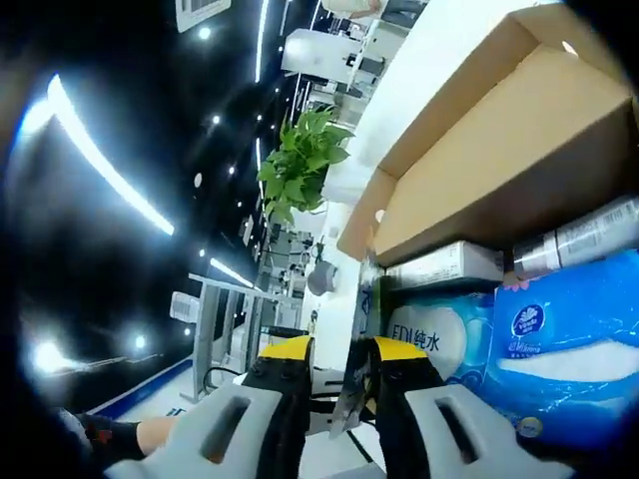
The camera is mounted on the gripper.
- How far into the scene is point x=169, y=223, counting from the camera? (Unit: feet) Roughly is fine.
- 7 feet
